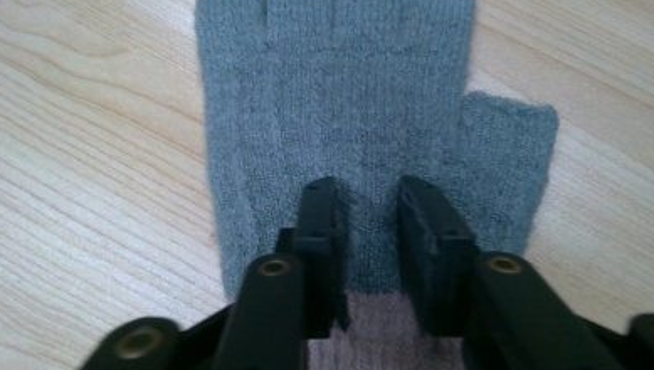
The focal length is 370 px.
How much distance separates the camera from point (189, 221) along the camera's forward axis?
118 mm

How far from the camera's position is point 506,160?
0.313 ft

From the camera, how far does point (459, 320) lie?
0.07m

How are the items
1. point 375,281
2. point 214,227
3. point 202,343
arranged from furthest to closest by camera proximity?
1. point 214,227
2. point 375,281
3. point 202,343

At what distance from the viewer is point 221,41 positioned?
10.8cm

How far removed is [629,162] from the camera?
11.4cm

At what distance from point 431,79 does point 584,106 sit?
0.193ft

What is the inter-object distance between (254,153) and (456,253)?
5.7 cm

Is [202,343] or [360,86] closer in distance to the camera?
[202,343]

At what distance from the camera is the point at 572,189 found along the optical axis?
0.11 m

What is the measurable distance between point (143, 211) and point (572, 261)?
136 mm

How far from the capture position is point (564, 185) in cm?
11.4

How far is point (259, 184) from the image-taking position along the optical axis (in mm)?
98

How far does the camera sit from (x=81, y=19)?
130 mm

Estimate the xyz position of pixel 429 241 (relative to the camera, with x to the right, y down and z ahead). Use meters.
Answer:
(0.020, 0.011, 0.072)

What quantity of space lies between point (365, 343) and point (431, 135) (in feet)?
0.21

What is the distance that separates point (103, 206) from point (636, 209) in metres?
0.17

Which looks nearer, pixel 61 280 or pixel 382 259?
pixel 382 259

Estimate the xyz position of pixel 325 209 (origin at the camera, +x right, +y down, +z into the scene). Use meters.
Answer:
(0.000, 0.005, 0.083)

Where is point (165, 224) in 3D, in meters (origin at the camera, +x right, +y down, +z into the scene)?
(-0.052, 0.013, 0.119)

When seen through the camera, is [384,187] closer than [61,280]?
Yes

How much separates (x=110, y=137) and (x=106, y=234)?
32 millimetres

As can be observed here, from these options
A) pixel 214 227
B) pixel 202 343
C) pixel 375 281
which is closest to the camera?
pixel 202 343
